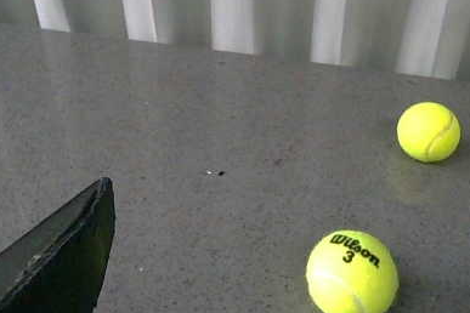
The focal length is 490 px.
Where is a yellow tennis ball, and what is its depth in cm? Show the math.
Location: (352, 275)
Endpoints: (306, 277), (397, 277)
Apparent size = 397 − 306 = 91 px
True size ≈ 6.7 cm
Distance = focal length × true size ÷ apparent size = 490 × 6.7 ÷ 91 = 36.1 cm
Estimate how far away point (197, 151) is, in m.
0.547
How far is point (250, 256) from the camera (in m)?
0.420
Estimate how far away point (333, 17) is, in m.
0.701
